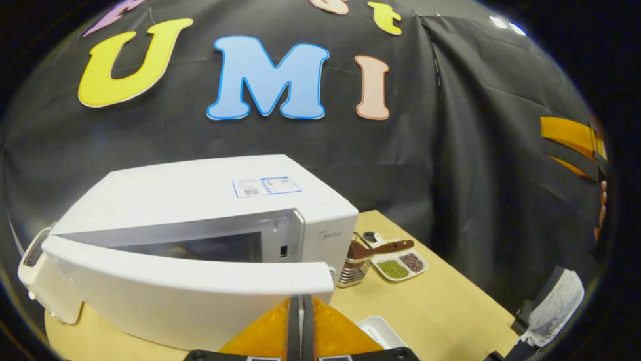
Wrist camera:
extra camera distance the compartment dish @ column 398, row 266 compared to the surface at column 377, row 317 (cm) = 20.1
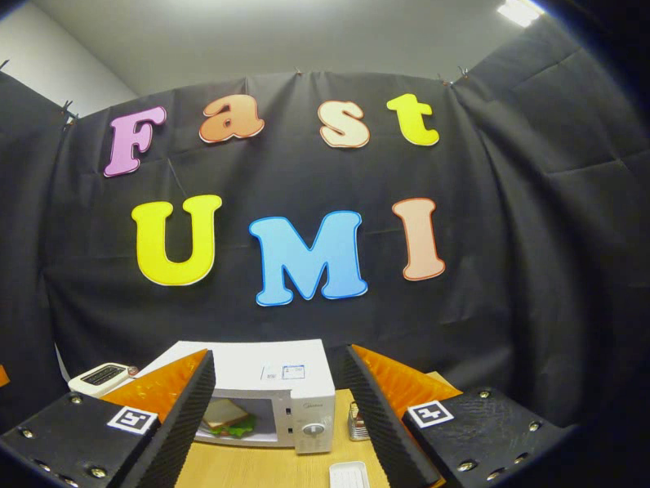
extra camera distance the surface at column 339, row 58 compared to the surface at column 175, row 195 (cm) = 85.4
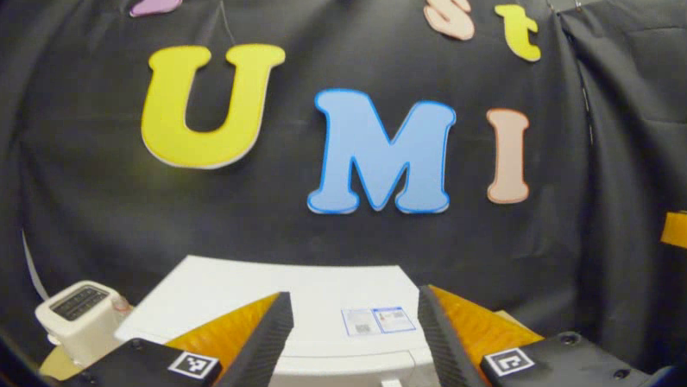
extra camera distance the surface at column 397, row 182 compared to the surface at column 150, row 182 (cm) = 15.8
